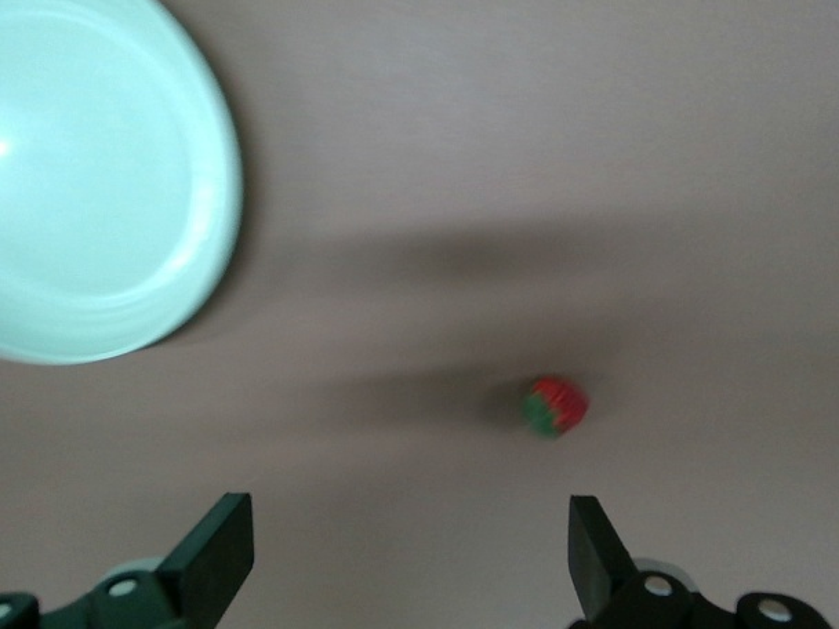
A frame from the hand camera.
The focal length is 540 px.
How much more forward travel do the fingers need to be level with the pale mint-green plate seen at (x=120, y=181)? About 4.7 inches.
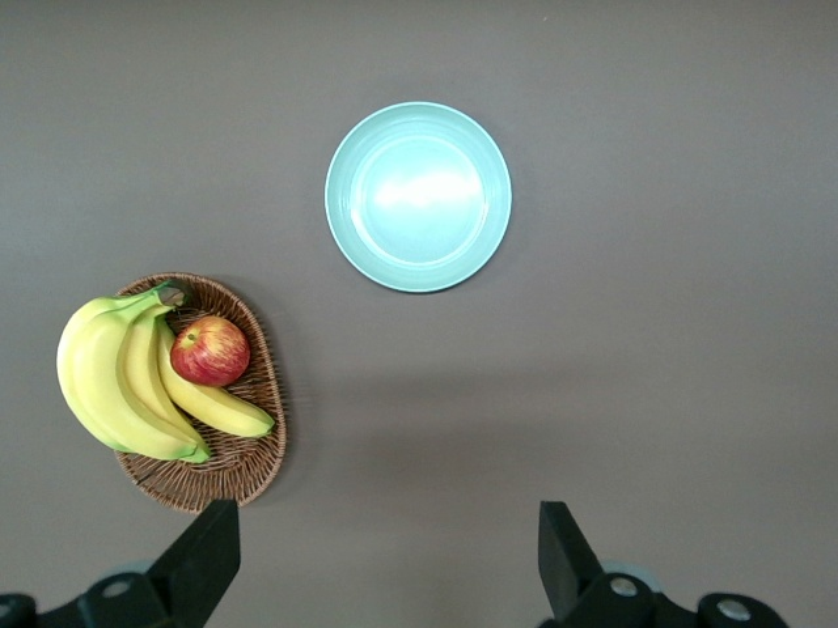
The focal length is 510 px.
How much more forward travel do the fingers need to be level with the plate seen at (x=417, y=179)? About 15.9 inches.
